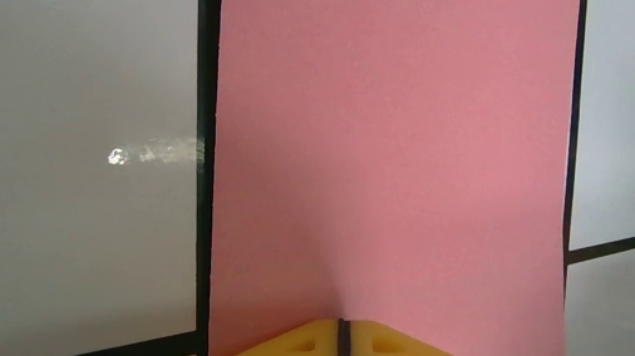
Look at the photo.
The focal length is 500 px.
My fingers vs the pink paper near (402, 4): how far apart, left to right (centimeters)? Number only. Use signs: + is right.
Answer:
+1.1
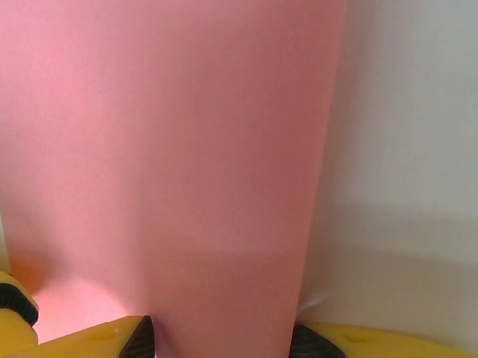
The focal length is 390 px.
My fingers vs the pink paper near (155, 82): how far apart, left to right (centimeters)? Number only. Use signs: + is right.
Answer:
-1.4
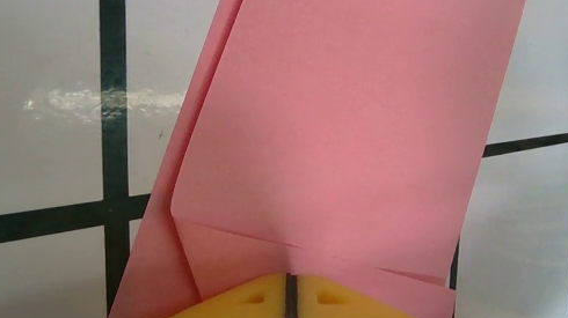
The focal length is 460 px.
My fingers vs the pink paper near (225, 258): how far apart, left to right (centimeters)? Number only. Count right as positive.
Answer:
-1.2
